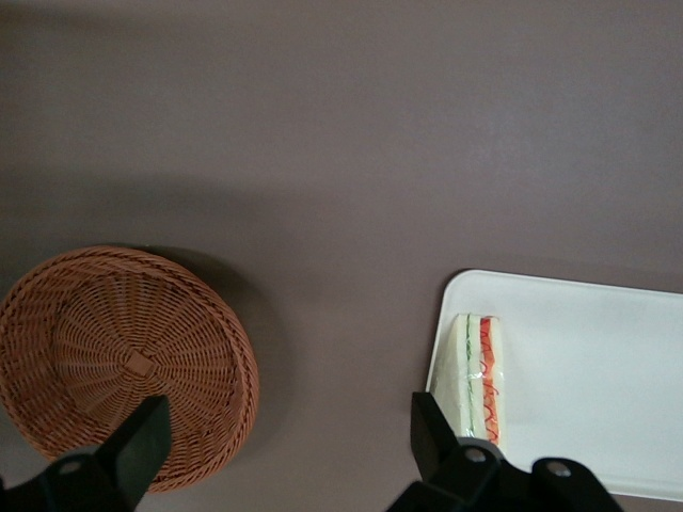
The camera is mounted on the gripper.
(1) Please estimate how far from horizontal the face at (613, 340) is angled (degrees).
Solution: roughly 0 deg
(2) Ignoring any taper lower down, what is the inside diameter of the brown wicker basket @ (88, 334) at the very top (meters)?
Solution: roughly 0.263 m
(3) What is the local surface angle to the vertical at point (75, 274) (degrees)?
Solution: roughly 28 deg
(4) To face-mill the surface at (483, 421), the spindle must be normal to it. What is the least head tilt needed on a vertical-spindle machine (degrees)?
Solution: roughly 40 deg
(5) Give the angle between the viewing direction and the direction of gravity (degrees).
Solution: roughly 13 deg
